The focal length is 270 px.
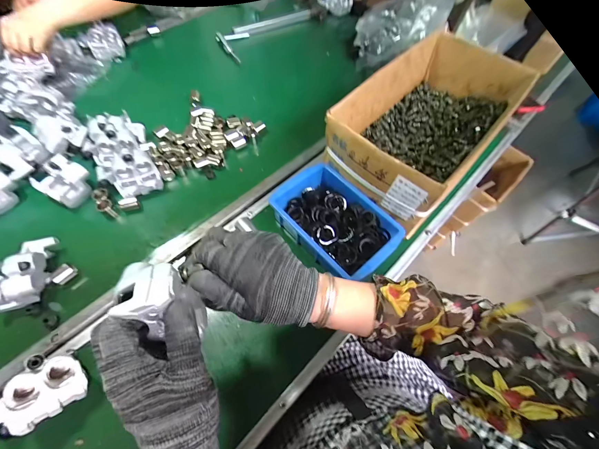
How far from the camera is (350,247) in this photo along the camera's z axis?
0.44m

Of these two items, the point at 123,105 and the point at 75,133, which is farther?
the point at 123,105

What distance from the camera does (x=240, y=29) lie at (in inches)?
30.87

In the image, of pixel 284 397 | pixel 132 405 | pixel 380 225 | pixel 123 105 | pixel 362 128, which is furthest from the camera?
pixel 123 105

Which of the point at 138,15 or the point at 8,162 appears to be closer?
the point at 8,162

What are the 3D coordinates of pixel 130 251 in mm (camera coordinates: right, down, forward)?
(-286, 46, 455)

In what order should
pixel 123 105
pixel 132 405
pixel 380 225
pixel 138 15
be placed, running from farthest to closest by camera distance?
1. pixel 138 15
2. pixel 123 105
3. pixel 380 225
4. pixel 132 405

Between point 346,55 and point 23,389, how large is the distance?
943mm

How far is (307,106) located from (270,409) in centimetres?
60.2

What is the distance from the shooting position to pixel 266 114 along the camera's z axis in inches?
24.99

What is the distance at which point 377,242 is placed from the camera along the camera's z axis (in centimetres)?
45.1

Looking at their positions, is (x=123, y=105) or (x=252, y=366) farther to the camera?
(x=123, y=105)

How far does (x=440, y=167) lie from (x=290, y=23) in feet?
2.15

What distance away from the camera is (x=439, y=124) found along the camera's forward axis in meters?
0.61

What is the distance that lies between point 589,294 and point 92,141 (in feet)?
2.40

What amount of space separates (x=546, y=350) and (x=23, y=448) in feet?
1.91

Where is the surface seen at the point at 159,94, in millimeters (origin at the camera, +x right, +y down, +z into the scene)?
(-343, -319, 660)

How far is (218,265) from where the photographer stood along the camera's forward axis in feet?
0.82

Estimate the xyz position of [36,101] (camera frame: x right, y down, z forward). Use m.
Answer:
(-0.511, -0.238, 0.522)

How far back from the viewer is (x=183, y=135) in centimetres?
56.8

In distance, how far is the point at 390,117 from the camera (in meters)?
0.64

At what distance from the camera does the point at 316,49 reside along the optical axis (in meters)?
0.79

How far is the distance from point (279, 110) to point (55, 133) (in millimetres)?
448
